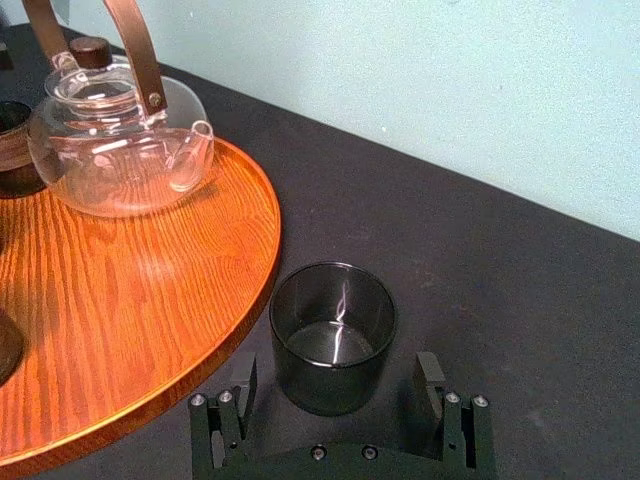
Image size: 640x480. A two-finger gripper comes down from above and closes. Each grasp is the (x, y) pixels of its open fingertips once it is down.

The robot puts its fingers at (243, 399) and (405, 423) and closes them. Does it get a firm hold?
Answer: No

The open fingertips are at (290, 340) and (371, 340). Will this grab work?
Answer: No

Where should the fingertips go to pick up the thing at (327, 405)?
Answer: [[254, 334], [409, 346]]

